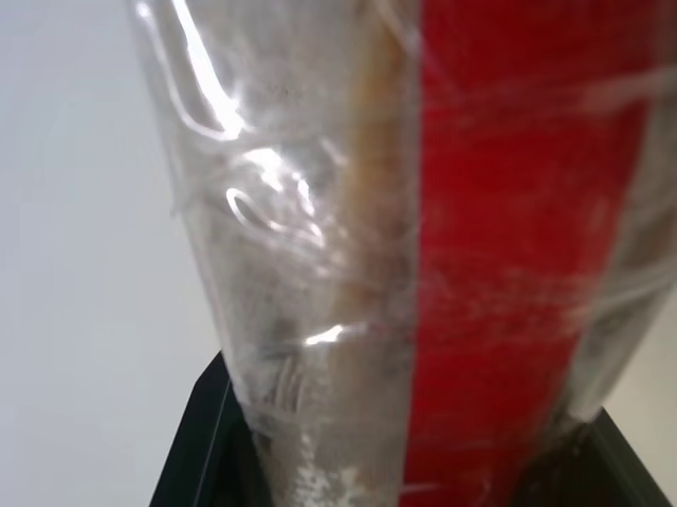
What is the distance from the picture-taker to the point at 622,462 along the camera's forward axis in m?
0.07

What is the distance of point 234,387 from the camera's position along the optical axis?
7.2cm

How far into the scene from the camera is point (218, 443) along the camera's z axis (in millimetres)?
63

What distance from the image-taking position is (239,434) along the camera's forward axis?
0.215 ft
